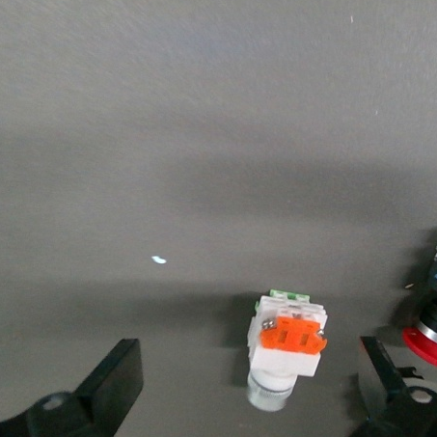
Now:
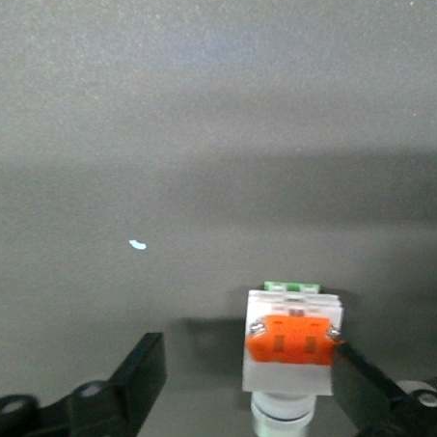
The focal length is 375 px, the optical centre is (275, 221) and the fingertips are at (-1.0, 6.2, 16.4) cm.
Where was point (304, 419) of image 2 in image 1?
[287, 392]
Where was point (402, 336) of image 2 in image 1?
[349, 333]
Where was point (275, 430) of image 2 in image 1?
[264, 398]
